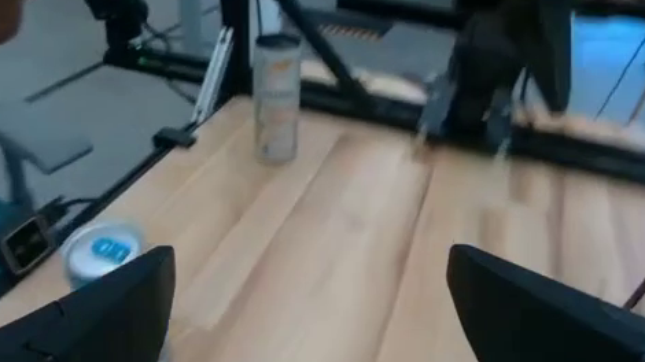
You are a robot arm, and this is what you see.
Operator: I need the distance from the fingertips to the can @ (276, 47).
A: 1.95 metres
B: 0.43 metres
C: 1.18 metres
D: 0.71 metres
Robot: B
